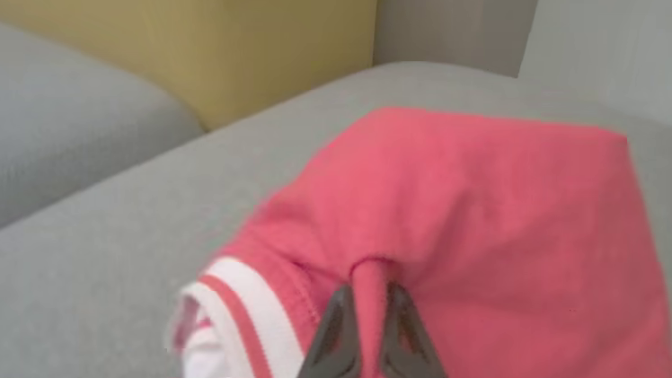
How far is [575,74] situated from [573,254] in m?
0.84

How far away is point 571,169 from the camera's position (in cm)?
11.4

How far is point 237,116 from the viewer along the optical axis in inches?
23.75

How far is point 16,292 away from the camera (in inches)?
8.93

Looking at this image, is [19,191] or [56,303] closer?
[56,303]

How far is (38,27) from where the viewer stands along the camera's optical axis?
0.78m

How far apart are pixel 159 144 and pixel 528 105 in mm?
428

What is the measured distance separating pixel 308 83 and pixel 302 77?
1.4cm

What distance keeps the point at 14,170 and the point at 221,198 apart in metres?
0.25

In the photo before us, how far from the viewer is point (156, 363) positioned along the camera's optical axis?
18.6cm

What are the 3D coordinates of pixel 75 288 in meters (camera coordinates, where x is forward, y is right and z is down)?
(0.228, -0.134, 0.051)

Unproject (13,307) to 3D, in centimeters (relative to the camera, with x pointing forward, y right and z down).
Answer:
(21.7, -15.9, 5.8)

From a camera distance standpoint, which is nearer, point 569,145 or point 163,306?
point 569,145

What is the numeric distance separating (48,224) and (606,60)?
2.845ft

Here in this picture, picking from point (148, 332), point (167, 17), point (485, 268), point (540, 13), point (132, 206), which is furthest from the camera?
point (540, 13)

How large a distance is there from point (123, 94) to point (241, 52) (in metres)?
0.15

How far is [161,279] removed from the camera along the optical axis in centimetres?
23.3

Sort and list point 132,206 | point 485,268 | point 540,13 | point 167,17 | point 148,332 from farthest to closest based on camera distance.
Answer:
point 540,13 > point 167,17 > point 132,206 > point 148,332 > point 485,268

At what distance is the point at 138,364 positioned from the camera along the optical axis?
0.19 metres

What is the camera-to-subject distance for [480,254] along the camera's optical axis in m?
0.10

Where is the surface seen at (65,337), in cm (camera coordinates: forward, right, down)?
(20.0, -12.4, 6.8)

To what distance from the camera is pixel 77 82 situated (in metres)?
0.57

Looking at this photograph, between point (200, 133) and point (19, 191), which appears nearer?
point (19, 191)
